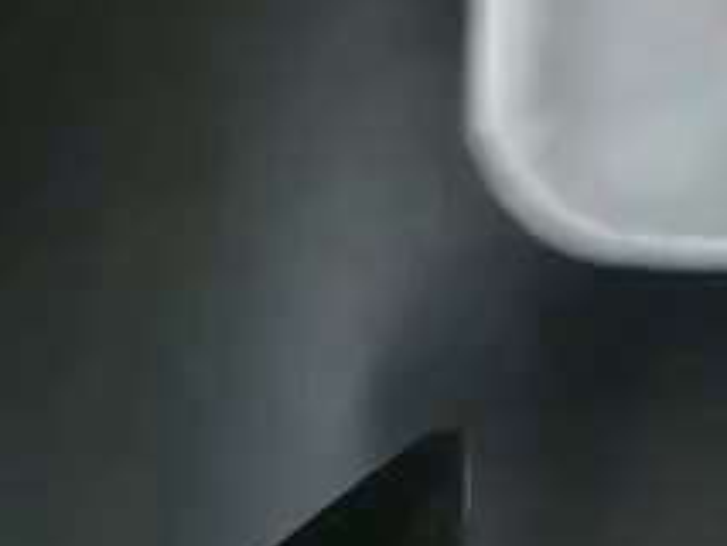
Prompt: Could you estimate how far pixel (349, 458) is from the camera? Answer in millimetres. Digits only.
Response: 250

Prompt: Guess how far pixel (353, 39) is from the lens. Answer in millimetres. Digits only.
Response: 250

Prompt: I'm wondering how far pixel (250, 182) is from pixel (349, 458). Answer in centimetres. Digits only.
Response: 6.4

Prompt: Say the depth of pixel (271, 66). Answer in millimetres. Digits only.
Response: 253

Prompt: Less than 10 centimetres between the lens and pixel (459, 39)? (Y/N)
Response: N

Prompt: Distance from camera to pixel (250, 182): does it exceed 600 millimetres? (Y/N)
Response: N

